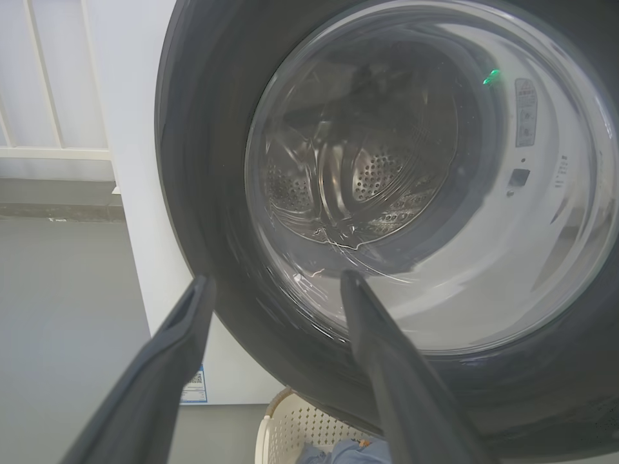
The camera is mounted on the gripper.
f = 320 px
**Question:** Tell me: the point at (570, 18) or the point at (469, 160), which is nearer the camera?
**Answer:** the point at (570, 18)

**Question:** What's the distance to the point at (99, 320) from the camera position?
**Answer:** about 69.9 cm

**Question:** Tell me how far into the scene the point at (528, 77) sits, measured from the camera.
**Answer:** about 34.1 cm

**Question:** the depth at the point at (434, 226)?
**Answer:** about 44.5 cm

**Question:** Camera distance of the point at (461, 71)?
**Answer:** about 34.6 cm

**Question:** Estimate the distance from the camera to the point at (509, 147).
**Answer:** about 39.0 cm

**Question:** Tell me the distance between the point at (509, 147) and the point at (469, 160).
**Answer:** about 4.5 cm

